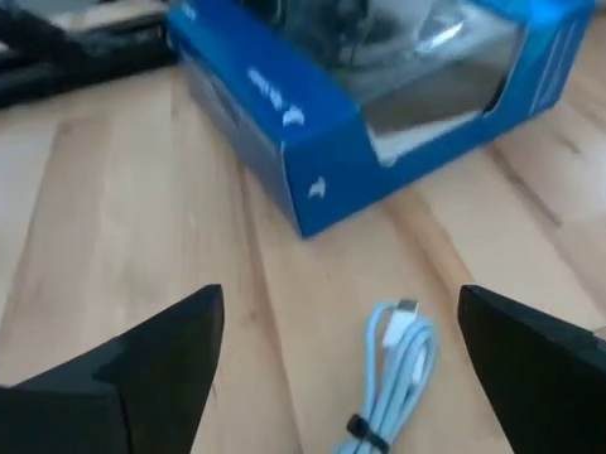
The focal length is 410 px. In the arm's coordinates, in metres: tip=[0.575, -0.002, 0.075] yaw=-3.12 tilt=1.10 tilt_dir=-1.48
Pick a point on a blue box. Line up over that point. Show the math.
Blue box: pixel (375, 87)
Where the gripper would land: (359, 395)
Gap right in the picture: about 0.021 m
Gap up in the picture: about 0.119 m
Picture right, in the arm's axes = (cos(yaw), sin(yaw)) = (cos(-3.12), sin(-3.12)) = (-1.000, -0.022)
Picture up, in the arm's axes = (-sin(yaw), cos(yaw)) = (0.022, -1.000)
Move = gap right * picture right + gap up * picture up = 0.021 * (-1.000, -0.022) + 0.119 * (0.022, -1.000) = (-0.018, -0.119) m
Goal = tip + move = (0.575, -0.002) + (-0.018, -0.119) = (0.557, -0.121) m
Length of the move = sqrt((-0.018)^2 + (-0.119)^2) = 0.120 m
Lined up before moving (within 0.02 m)? 0.120 >= 0.02, so no
